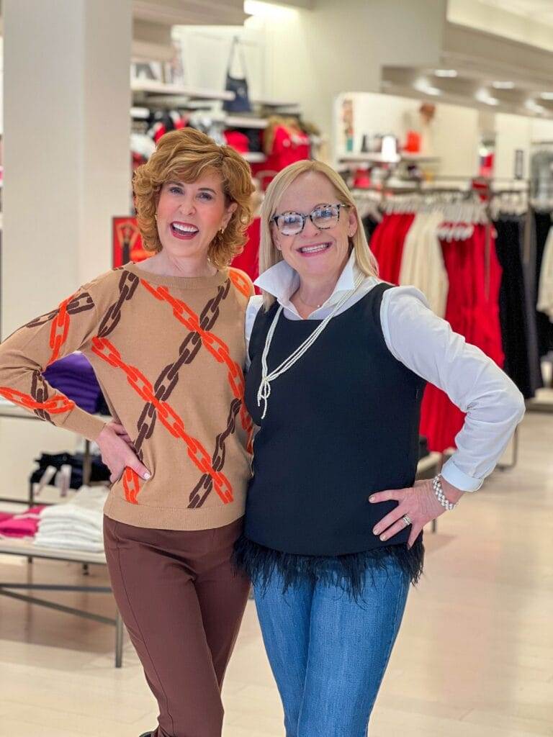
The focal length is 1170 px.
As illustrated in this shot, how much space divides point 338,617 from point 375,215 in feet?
15.9

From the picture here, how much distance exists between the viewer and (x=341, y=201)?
2.34 meters

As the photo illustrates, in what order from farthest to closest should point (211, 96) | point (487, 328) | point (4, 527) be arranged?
point (211, 96) → point (487, 328) → point (4, 527)

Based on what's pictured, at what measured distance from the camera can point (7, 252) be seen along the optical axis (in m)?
5.57

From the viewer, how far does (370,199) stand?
6855mm

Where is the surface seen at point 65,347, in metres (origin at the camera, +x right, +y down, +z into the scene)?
(-0.44, -0.04, 2.45)

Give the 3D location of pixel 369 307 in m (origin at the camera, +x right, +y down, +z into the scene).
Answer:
(0.18, -0.12, 2.23)

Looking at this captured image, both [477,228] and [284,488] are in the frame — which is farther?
[477,228]

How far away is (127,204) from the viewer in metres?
5.62

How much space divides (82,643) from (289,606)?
7.41 feet

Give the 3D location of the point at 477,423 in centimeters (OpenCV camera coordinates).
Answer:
(37, 10, 216)

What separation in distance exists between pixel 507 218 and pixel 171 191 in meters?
4.96

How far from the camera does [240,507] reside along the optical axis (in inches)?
95.7

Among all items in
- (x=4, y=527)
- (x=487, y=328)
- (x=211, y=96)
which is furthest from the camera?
(x=211, y=96)

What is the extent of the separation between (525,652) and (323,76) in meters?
6.56

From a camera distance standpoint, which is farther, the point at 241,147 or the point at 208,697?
the point at 241,147

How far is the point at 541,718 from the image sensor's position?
3701 millimetres

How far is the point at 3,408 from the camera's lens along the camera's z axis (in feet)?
15.9

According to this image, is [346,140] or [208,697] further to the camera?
[346,140]

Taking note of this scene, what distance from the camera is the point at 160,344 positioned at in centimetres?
240

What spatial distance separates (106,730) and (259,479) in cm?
159

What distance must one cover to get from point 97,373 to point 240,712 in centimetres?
167

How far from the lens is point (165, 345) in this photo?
7.88ft
